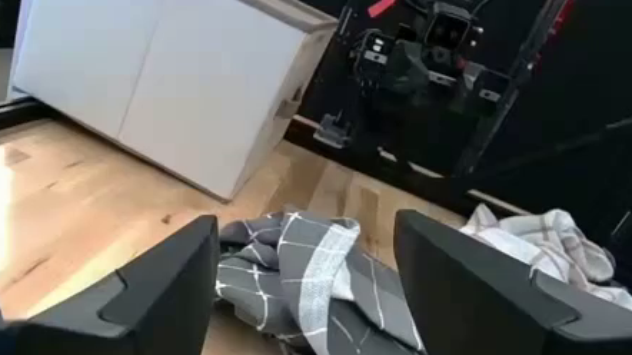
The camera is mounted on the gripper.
end-effector offset to the grey checked cloth @ [316, 294]:
Right by 2 centimetres; down by 12 centimetres; forward by 14 centimetres.
